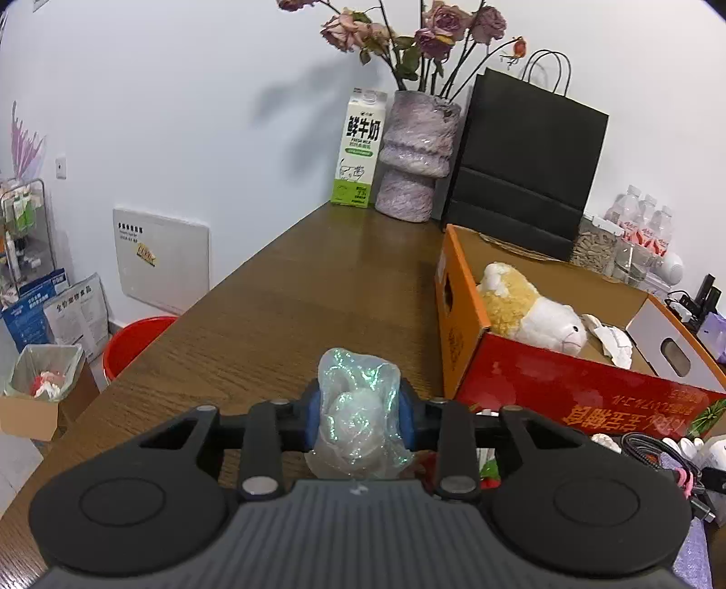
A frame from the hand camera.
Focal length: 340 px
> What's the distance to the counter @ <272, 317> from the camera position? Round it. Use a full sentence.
The camera depth at the counter @ <272, 317> is 11 inches.
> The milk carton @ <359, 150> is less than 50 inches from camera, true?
yes
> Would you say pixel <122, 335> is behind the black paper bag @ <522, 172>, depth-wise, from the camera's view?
yes
